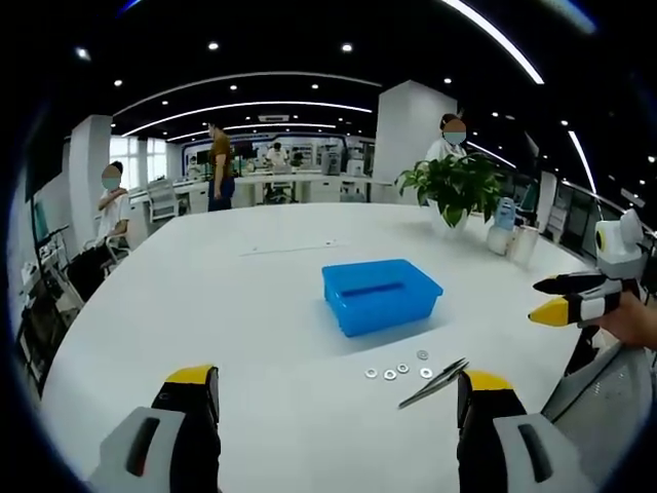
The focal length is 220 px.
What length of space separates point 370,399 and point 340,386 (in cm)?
3.8

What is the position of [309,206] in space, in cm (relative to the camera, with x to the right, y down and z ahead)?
(-14.2, -27.6, 100.9)

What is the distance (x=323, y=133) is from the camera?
464.9 centimetres

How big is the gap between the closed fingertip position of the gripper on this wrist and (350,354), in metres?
0.16

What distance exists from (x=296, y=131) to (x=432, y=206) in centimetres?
510.5

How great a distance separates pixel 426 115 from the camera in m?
2.25

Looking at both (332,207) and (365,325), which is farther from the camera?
(332,207)

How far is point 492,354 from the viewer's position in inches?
9.85

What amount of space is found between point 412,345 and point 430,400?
9.2cm

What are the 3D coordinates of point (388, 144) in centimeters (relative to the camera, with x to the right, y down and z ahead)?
(74.1, -178.5, 279.7)

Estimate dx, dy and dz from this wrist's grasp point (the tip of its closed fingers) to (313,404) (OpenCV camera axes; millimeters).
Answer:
(-31, 93, 82)

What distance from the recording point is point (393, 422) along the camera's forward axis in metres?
0.18

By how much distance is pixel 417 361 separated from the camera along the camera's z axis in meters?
0.26

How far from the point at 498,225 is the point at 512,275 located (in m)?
0.21

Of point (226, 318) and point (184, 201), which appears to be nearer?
point (226, 318)

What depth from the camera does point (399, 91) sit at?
2253 millimetres

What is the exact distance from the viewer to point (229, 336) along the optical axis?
0.27 meters

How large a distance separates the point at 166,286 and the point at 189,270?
0.247 feet

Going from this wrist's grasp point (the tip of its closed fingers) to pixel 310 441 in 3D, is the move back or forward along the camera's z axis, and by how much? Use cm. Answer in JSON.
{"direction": "forward", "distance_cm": 4.1}

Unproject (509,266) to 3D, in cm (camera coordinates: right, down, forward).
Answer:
(56.2, 0.8, 54.6)

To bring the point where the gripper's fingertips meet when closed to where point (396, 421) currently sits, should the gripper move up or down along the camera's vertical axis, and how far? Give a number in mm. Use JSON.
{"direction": "down", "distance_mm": 109}

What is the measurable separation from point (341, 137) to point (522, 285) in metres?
5.41

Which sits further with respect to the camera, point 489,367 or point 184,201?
point 184,201

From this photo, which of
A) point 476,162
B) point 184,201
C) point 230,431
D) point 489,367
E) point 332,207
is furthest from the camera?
point 184,201

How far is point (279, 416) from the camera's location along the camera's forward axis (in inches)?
7.03

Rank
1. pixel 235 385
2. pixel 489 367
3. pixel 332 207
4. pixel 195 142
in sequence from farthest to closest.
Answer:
1. pixel 195 142
2. pixel 332 207
3. pixel 489 367
4. pixel 235 385

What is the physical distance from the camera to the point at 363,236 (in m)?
0.67
